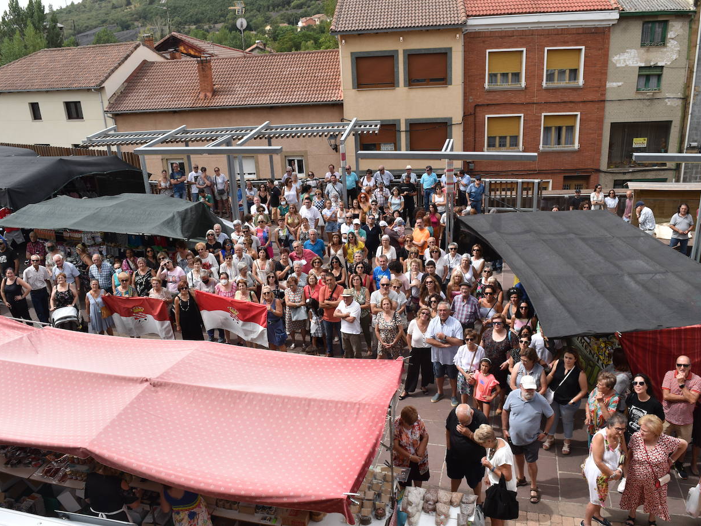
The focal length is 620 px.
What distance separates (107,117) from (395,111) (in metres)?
15.0

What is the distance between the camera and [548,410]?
7276 mm

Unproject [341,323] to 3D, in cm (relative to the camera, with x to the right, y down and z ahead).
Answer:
(-14, 100, 1018)

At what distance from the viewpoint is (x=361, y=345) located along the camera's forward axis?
11.4 m

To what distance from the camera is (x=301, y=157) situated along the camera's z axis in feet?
92.8

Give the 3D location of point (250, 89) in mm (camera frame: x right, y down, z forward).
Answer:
(-4670, -8088, 28638)

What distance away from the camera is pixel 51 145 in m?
33.2

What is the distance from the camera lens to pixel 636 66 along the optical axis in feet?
84.3

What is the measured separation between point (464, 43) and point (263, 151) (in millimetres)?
14332

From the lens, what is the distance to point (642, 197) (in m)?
16.9

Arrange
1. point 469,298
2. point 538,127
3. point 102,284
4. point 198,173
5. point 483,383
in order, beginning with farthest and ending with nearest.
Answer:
point 538,127
point 198,173
point 102,284
point 469,298
point 483,383

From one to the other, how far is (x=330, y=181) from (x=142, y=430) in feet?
40.1

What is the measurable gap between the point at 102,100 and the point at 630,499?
30.6 meters

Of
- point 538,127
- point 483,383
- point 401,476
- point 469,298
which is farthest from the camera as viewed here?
point 538,127

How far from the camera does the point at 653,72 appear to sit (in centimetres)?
2588

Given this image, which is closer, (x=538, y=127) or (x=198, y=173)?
(x=198, y=173)

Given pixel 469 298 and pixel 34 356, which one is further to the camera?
pixel 469 298

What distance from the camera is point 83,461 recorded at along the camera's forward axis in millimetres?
7399

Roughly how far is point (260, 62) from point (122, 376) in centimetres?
2632

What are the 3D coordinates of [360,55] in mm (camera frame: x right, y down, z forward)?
(433, -8769, 26000)

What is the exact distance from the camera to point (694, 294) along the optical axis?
8.01m

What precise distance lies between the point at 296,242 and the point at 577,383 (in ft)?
19.6

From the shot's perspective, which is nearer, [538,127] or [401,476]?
[401,476]
